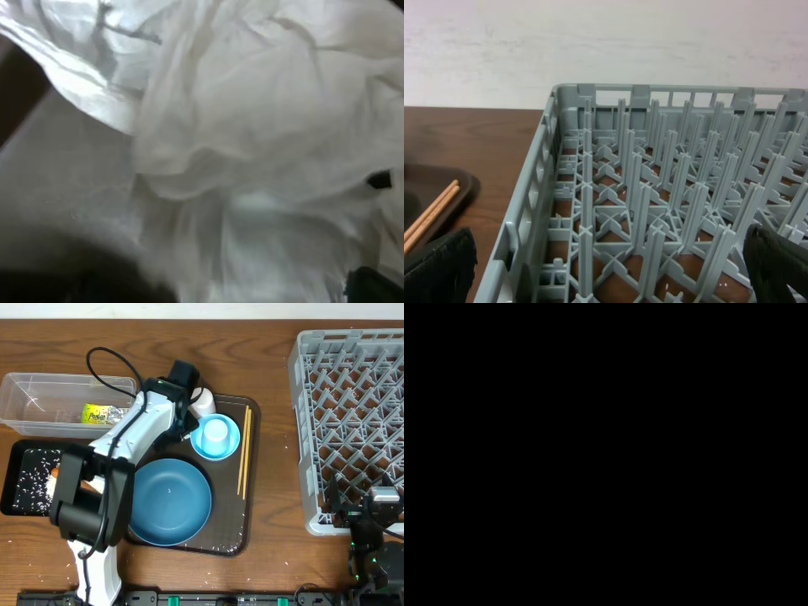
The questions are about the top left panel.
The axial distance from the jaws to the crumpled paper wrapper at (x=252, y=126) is 2.4 centimeters.
